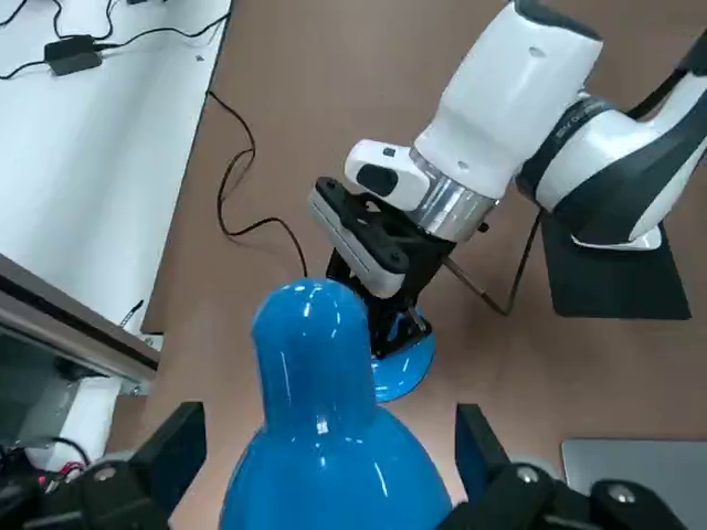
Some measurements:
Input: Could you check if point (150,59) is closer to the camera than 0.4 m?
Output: no
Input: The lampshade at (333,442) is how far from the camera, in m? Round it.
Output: 0.14 m
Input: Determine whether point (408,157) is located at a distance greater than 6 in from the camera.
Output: yes
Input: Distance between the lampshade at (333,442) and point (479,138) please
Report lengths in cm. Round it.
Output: 26 cm
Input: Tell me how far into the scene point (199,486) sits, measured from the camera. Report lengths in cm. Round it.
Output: 46 cm
